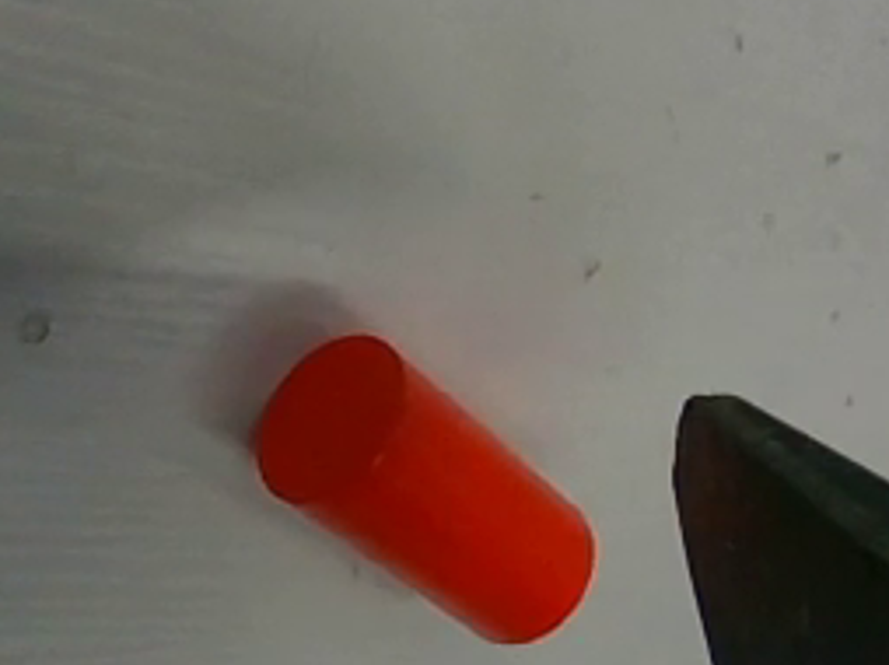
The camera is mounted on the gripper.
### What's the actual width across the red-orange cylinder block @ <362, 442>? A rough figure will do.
roughly 1 in

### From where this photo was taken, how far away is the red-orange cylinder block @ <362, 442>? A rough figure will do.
roughly 7 in

